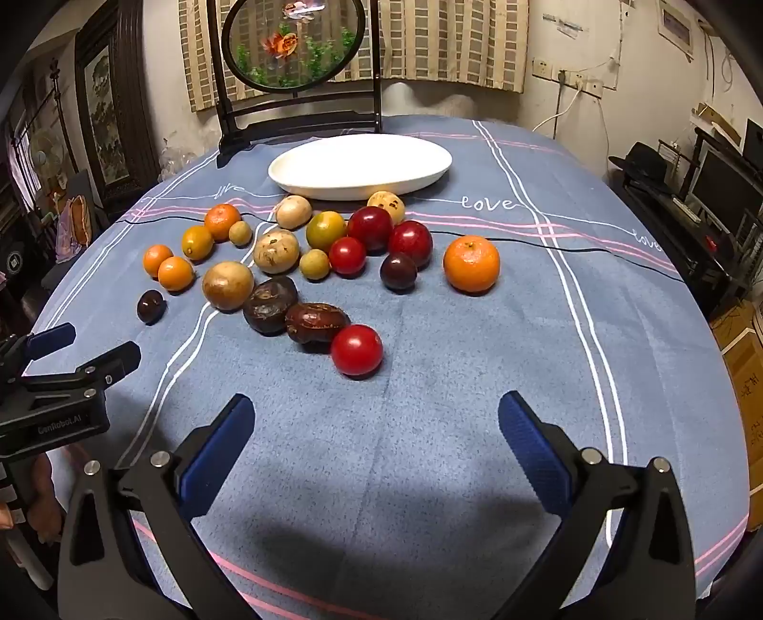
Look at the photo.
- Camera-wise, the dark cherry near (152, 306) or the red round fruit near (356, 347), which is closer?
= red round fruit
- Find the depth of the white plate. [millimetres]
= 409
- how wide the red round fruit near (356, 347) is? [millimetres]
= 31
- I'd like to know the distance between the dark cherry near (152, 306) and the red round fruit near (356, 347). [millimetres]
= 202
